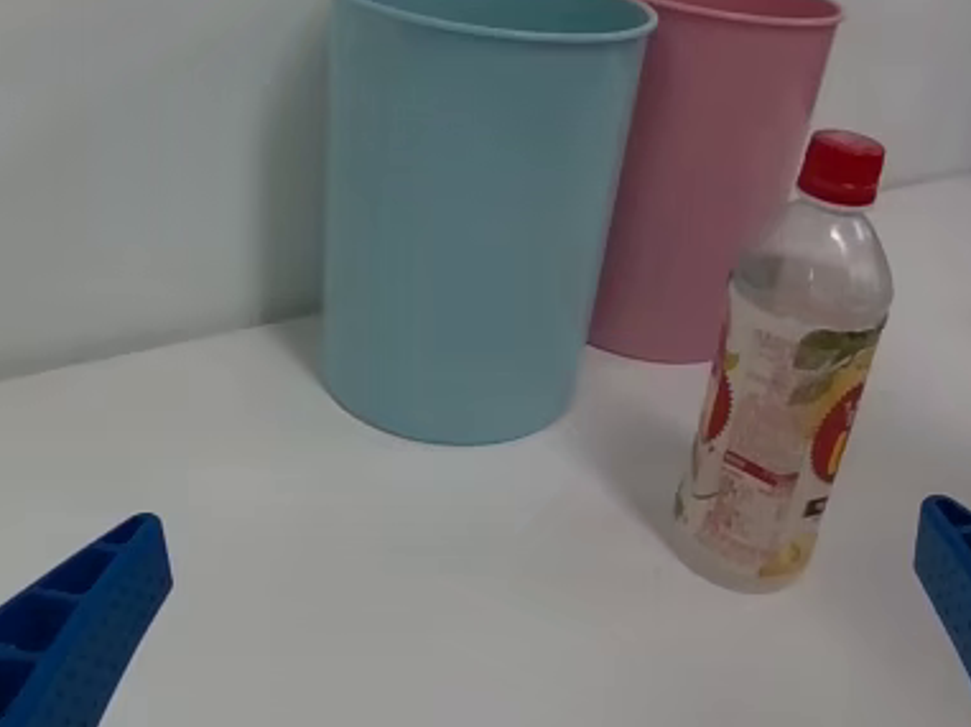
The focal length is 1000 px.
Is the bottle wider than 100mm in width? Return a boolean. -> False
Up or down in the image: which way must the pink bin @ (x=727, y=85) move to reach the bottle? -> down
